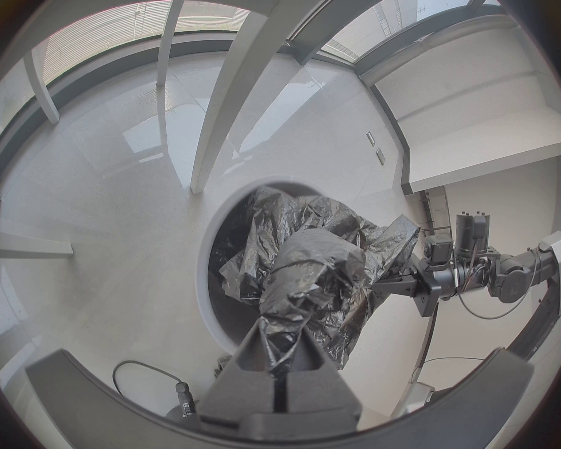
nearer the camera, the spot at (x=404, y=315) or the spot at (x=418, y=201)	The spot at (x=404, y=315)
nearer the camera, the spot at (x=171, y=256) or the spot at (x=194, y=113)	The spot at (x=171, y=256)
nearer the camera, the spot at (x=355, y=122) or the spot at (x=355, y=192)	The spot at (x=355, y=192)
the spot at (x=399, y=163) depth value	1490 mm
straight-line distance the spot at (x=171, y=256) to the spot at (x=399, y=163)	2125 mm
d(the spot at (x=355, y=122), the spot at (x=404, y=315))	1549 mm
point-to-point distance the spot at (x=355, y=192)–the spot at (x=194, y=113)	747 mm
